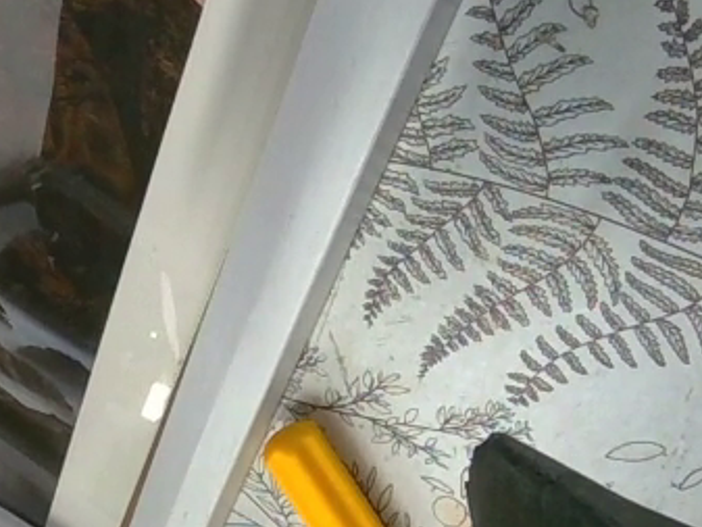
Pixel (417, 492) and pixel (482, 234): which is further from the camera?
pixel (417, 492)
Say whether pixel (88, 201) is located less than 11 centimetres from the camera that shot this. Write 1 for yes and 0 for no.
0
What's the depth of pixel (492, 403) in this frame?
22.0 centimetres
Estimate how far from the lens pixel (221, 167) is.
21.8 centimetres
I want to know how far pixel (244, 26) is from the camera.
20.2 centimetres
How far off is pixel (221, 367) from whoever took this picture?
21.8 centimetres
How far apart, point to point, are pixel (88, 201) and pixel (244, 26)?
6.6 centimetres
